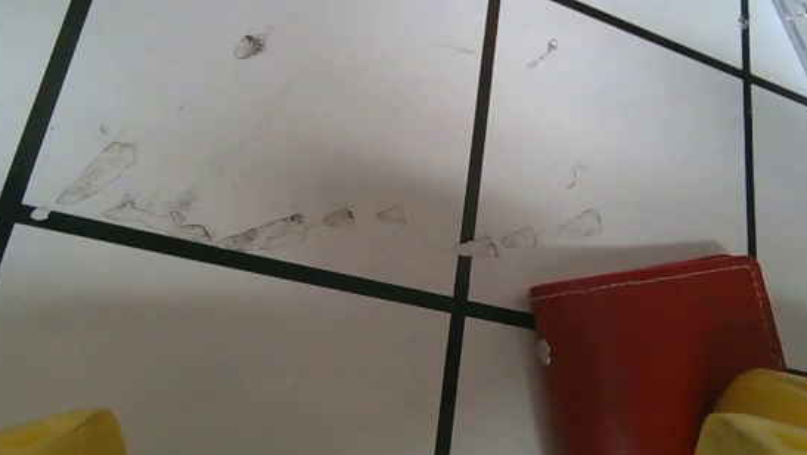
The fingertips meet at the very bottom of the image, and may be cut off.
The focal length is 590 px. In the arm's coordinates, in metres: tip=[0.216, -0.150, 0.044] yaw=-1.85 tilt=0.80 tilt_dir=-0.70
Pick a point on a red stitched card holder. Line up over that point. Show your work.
Red stitched card holder: at (648, 343)
Spot straight below the gripper: (342, 424)
Gap right in the image ≈ 0.073 m
Gap up in the image ≈ 0.018 m
Image right, in the arm's axes = (cos(yaw), sin(yaw)) = (cos(-1.85), sin(-1.85)) = (-0.276, -0.961)
Image up, in the arm's axes = (-sin(yaw), cos(yaw)) = (0.961, -0.276)
Move = gap right · image right + gap up · image up = 0.073 · (-0.276, -0.961) + 0.018 · (0.961, -0.276) = (-0.003, -0.075) m
New position = tip + move = (0.216, -0.150) + (-0.003, -0.075) = (0.213, -0.225) m
Distance to move = √((-0.003)² + (-0.075)²) = 0.075 m
Lined up before the move (within 0.02 m)? 0.075 ≥ 0.02, so no
